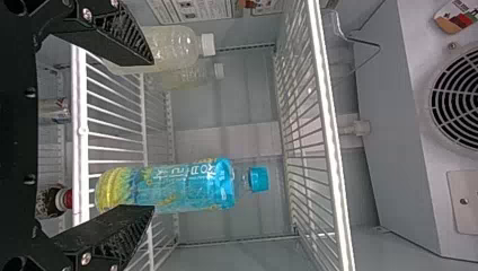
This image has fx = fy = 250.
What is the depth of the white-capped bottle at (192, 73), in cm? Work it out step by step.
Actual size ≈ 14.5 cm
Edge pixels: (152, 86), (223, 65)
Size in pixels = sqrt((223 - 152)^2 + (86 - 65)^2) = 74 px
Depth = focal length * actual size / size in pixels = 250 * 14.5 / 74 = 49.0 cm
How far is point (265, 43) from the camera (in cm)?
59.9
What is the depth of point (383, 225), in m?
0.547
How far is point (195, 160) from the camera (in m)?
0.610
